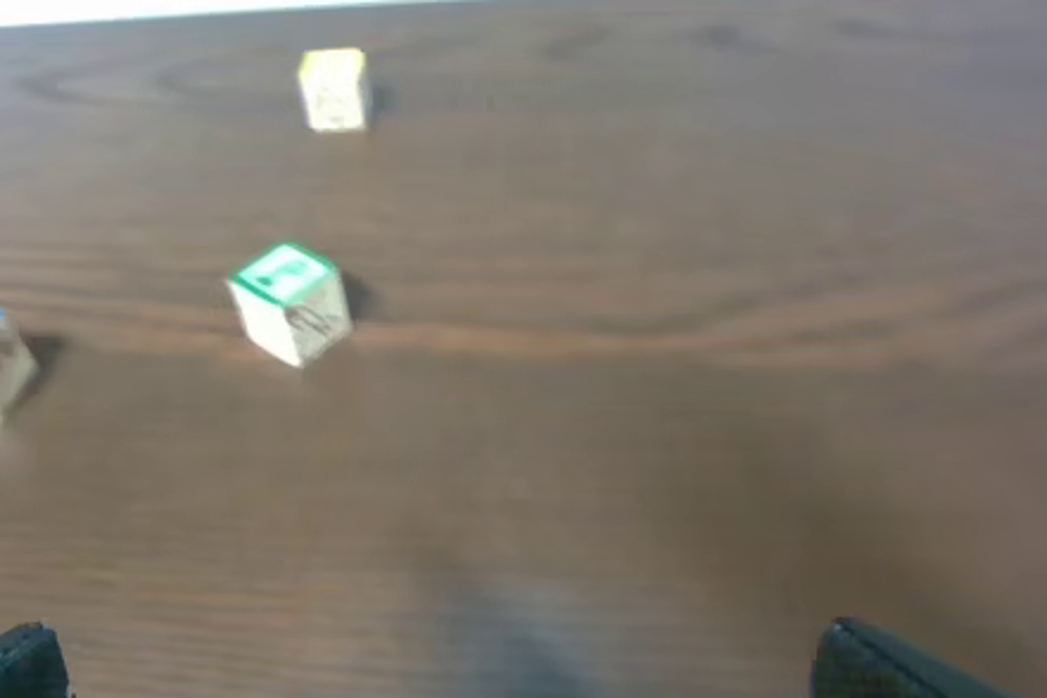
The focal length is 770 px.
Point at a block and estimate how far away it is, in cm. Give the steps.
Location: (333, 70)
Opposite edges: (332, 51), (339, 129)
Span in the image = sqrt((339 - 332)^2 + (129 - 51)^2) = 78 px
Physical span ≈ 3.8 cm
Distance from the camera = focal length * physical span / span in the image = 770 * 3.8 / 78 = 37.5 cm
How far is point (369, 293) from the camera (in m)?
0.318
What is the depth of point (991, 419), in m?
0.247
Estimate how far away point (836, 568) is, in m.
0.218
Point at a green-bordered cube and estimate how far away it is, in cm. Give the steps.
Location: (286, 286)
Opposite edges: (260, 256), (323, 348)
Span in the image = sqrt((323 - 260)^2 + (348 - 256)^2) = 112 px
Physical span ≈ 4.2 cm
Distance from the camera = focal length * physical span / span in the image = 770 * 4.2 / 112 = 28.9 cm
